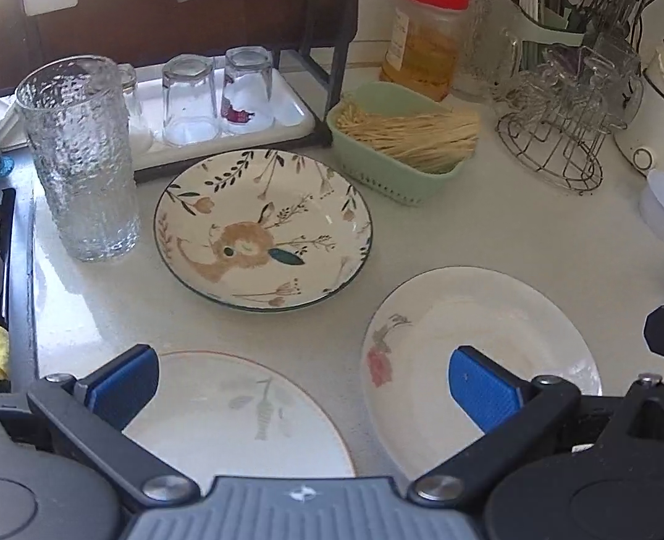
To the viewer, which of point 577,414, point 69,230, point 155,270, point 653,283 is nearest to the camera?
point 577,414

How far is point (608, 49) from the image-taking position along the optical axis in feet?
1.836

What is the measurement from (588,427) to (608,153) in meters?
0.689

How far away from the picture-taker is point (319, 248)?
0.397 m

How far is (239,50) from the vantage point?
0.435 metres

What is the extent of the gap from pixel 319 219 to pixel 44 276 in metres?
0.249

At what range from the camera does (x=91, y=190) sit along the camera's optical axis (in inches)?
11.82

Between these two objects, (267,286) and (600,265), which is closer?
(267,286)

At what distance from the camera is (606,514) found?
0.050 m

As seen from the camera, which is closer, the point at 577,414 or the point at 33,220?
the point at 577,414

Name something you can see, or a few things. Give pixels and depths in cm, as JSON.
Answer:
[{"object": "red-lidded amber jar", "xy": [425, 29], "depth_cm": 51.7}, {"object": "mint-green basket", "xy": [399, 171], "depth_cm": 40.5}]

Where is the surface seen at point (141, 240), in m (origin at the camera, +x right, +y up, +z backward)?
(-0.164, 0.024, -0.378)

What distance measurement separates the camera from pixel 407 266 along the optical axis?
40.8 cm

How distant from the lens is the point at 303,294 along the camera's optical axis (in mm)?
363

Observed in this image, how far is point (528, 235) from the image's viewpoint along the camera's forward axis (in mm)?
463

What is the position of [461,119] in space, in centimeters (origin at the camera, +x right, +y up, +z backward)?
(12.5, 14.2, -41.5)

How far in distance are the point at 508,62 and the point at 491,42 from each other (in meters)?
0.038

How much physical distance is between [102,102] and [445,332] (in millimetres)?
300
